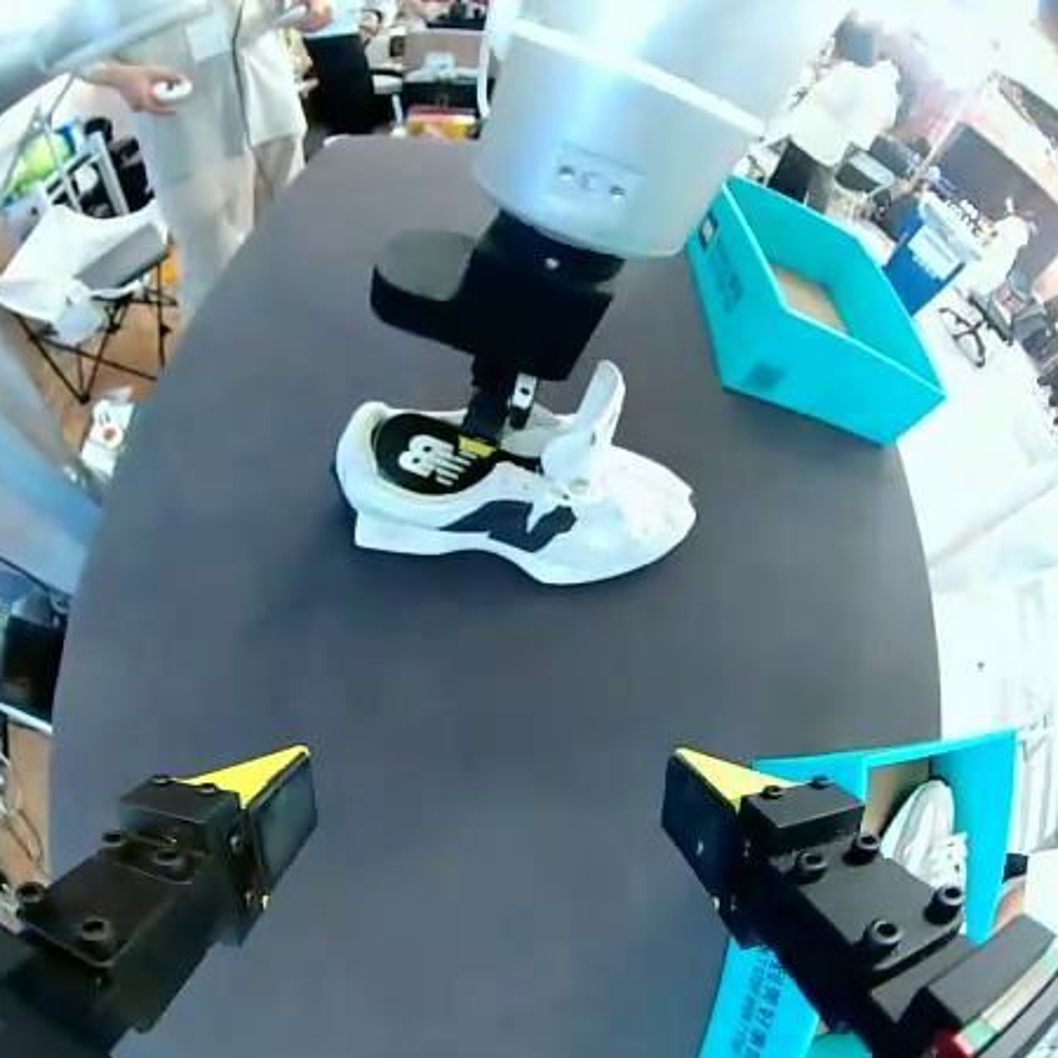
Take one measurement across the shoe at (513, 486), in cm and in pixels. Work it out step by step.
Physical size ≈ 23.6 cm
Edges: (357, 514), (651, 463)
Size in the image = √((651 - 357)² + (514 - 463)²) = 298 px
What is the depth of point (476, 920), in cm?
31.8
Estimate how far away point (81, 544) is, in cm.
62.3
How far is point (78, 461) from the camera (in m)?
0.625
